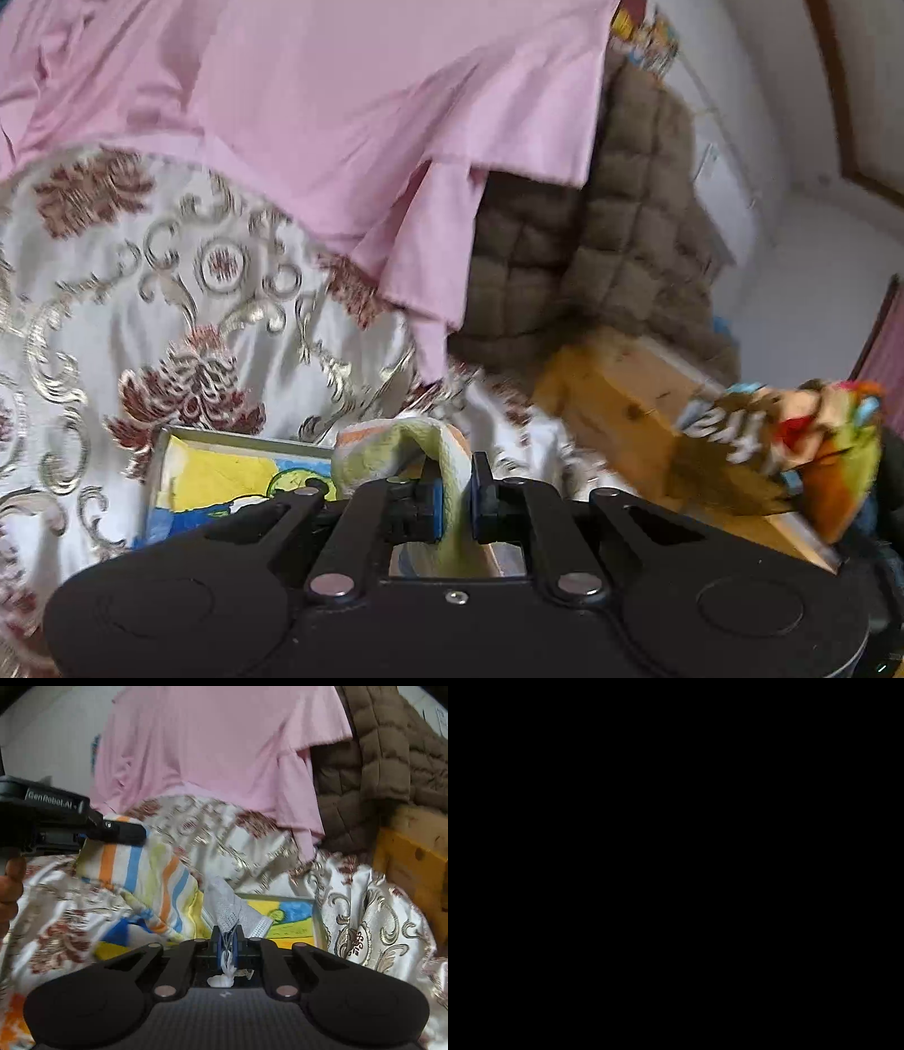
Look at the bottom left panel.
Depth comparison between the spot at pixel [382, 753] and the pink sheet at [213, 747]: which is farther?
The pink sheet at [213, 747].
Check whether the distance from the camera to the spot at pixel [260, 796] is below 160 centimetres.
Yes.
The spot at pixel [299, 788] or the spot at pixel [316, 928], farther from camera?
The spot at pixel [299, 788].
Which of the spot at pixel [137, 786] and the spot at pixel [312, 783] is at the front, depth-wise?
The spot at pixel [312, 783].
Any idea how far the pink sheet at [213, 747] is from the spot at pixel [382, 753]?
68.3 centimetres.
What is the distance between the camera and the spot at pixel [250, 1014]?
4.8 centimetres.
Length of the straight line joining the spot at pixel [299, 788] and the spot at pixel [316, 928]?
38.3 centimetres.
